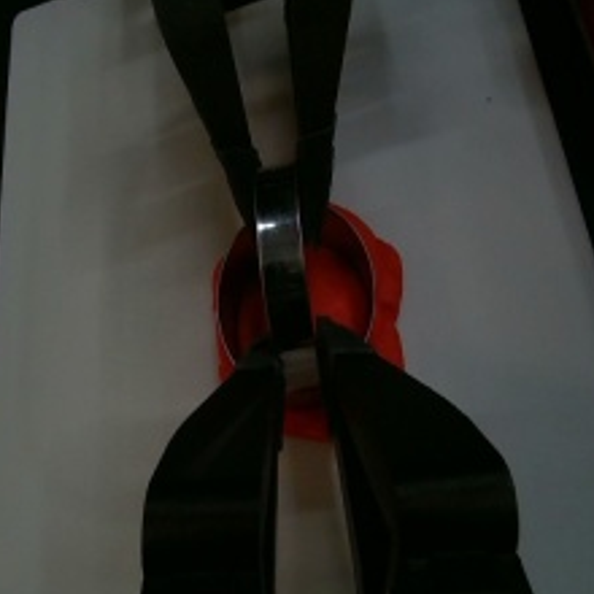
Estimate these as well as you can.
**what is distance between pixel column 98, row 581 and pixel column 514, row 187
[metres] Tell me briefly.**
approx 0.199 m

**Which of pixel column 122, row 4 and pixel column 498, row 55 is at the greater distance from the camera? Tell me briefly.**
I'd go with pixel column 122, row 4.

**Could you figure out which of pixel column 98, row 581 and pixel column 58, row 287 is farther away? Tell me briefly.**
pixel column 58, row 287

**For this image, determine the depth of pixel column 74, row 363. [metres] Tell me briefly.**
Approximately 0.178 m.

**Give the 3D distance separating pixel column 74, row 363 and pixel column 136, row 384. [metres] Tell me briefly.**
Approximately 0.031 m.

